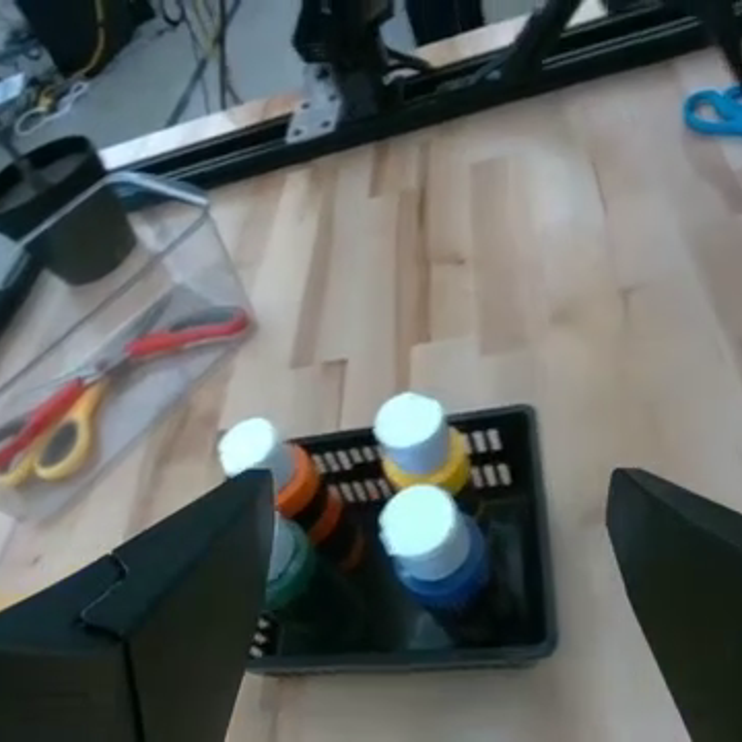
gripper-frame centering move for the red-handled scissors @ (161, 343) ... Left: 16 centimeters / down: 7 centimeters.
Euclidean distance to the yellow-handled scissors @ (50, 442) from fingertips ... 37 centimeters.
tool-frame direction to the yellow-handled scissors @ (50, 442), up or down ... Down.
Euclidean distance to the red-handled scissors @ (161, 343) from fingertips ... 37 centimeters.
